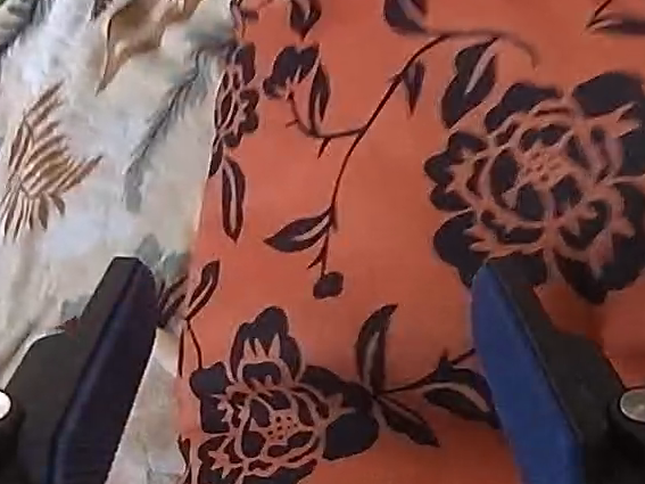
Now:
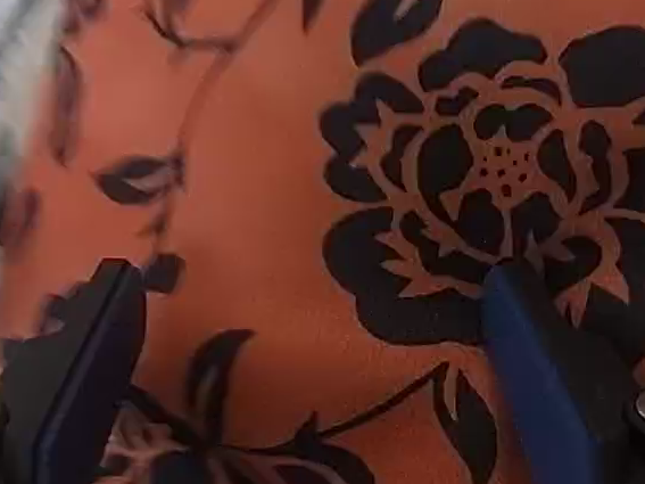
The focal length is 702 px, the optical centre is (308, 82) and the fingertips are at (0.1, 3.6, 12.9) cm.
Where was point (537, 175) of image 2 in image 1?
[564, 164]
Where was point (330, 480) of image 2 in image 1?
[463, 392]
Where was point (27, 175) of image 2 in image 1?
[204, 254]
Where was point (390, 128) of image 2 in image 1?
[470, 163]
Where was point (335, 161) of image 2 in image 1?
[436, 190]
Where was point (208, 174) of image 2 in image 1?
[353, 217]
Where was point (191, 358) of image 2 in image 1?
[358, 333]
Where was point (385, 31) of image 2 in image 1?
[461, 103]
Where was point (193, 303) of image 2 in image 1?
[353, 298]
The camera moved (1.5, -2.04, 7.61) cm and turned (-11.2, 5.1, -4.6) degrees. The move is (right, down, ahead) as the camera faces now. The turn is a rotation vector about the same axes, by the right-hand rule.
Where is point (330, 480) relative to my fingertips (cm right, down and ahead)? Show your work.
In image 1: (463, 392)
Lens distortion: large, but it has little effect on this depth
With the camera's turn undone = (463, 392) rotated by (11.2, -5.1, 4.6) degrees = (373, 244)
Parallax in y = 244 - 480 = -236 px
Pixels from centre = 244 - 82 = 162 px
Depth = (focal length * move down - pixels from centre * move ahead) / parallax = (702 * (-2.04) - 162 * 7.61) / (-236) = (-1432.08 - 1232.82) / (-236) = -2664.9 / (-236) = 11.3 cm
Right of the camera ~ 0.4 cm
Down from the camera ~ 7.2 cm
From the fingertips = (right, down, depth) - fingertips = (0.4, 7.2, 11.3) - (0.1, 3.6, 12.9) = (0.3, 3.6, -1.6) cm
Between the fingers? no
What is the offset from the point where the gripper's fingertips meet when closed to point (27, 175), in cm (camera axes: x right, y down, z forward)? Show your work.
In image 1: (204, 254)
Lens distortion: too large to triangulate
Estimated depth ~ 20.4 cm
Right of the camera ~ -8.7 cm
Down from the camera ~ 2.9 cm
From the fingertips = (right, down, depth) - fingertips = (-8.7, 2.9, 20.4) - (0.1, 3.6, 12.9) = (-8.8, -0.7, 7.5) cm
Between the fingers? no
